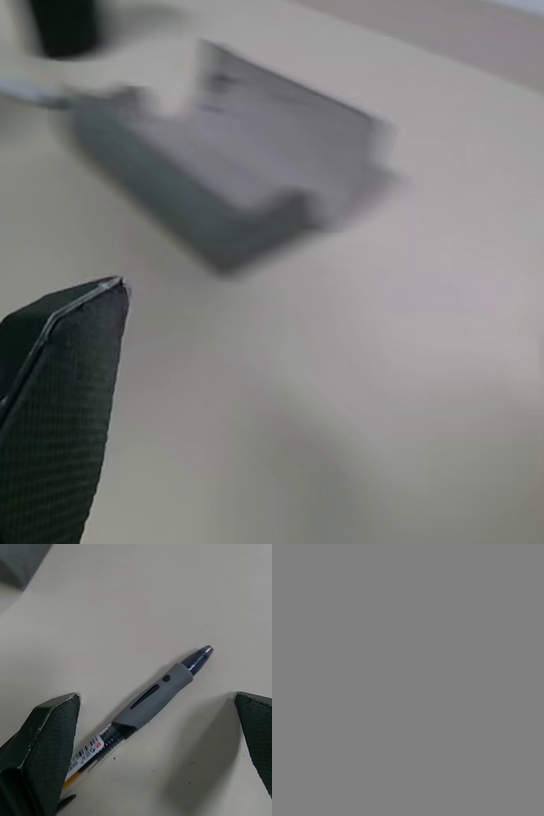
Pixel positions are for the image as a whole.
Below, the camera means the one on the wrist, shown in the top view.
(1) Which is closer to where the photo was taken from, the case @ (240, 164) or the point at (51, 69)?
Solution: It looks like the case @ (240, 164) is nearer.
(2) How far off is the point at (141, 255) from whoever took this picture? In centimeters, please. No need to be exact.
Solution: About 28 cm from the camera.
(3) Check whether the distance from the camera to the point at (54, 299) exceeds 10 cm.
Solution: no
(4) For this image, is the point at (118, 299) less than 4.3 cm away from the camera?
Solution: no
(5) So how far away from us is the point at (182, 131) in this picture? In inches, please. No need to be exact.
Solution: It's about 14 in away.
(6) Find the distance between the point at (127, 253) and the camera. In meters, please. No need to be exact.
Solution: It's roughly 0.28 m from the lens.
